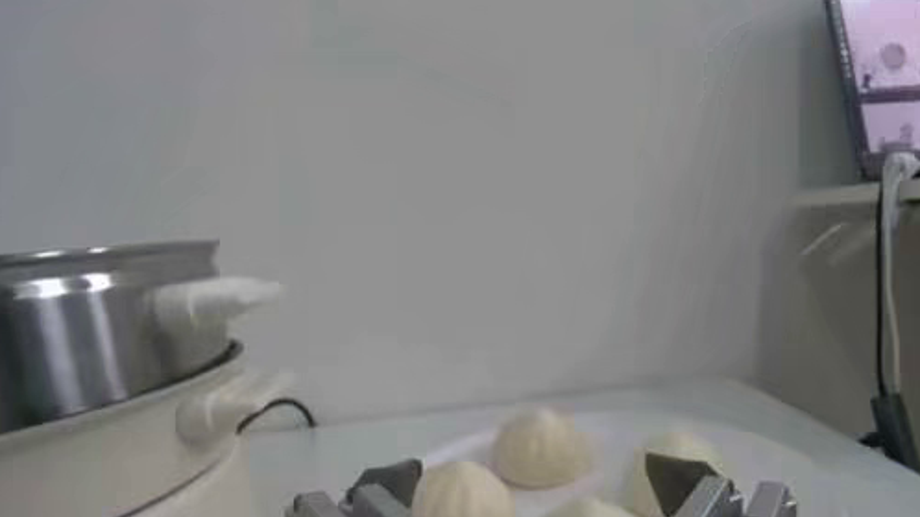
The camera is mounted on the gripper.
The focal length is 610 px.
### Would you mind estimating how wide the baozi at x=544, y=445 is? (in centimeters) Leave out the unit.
9

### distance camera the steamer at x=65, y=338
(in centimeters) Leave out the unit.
29

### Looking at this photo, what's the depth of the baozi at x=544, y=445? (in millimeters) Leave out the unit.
508

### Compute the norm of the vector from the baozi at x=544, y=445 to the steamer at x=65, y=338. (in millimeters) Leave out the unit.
334

